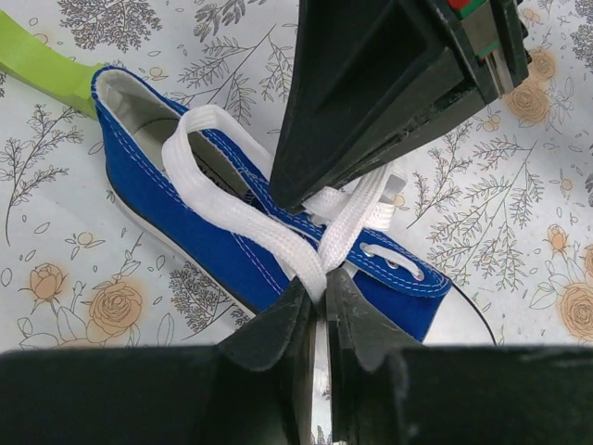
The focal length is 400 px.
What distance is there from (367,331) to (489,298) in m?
0.215

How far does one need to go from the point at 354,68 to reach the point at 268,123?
15.2cm

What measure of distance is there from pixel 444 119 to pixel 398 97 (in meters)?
0.031

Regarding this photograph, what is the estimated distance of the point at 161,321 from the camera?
23.1cm

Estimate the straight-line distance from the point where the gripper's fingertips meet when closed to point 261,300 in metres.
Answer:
0.063

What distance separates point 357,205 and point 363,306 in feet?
0.184

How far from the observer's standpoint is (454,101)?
12.7cm

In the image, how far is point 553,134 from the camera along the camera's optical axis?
30.6cm

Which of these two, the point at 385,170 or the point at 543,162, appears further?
the point at 543,162

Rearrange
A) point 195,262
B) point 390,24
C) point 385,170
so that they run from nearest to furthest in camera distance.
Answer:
1. point 390,24
2. point 385,170
3. point 195,262

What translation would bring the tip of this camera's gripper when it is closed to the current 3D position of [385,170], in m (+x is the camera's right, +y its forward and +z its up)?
(0.027, 0.013, 0.042)

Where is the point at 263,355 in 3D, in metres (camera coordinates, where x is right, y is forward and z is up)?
(-0.006, 0.070, -0.023)

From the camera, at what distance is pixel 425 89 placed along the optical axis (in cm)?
11.3

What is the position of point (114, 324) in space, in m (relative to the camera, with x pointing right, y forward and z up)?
(-0.101, 0.228, -0.056)

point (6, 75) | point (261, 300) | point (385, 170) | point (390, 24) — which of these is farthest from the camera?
point (6, 75)

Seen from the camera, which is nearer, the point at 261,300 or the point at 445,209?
the point at 261,300

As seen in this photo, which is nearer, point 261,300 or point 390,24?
point 390,24

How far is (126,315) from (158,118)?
112mm

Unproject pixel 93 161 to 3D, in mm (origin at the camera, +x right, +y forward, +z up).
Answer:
(-122, 250, 37)

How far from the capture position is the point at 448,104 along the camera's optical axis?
0.420 feet

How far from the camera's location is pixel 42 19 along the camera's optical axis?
0.888 ft

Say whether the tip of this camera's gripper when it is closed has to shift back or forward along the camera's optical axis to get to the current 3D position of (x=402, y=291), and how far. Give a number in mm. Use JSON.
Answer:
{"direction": "forward", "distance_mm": 55}

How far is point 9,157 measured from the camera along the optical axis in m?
0.245

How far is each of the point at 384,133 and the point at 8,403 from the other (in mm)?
115

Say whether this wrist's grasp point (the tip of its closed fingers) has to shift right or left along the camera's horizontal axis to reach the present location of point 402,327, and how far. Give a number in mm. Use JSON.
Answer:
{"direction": "right", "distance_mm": 45}

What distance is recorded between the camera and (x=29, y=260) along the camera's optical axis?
231 millimetres

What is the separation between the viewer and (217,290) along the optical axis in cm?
24.0
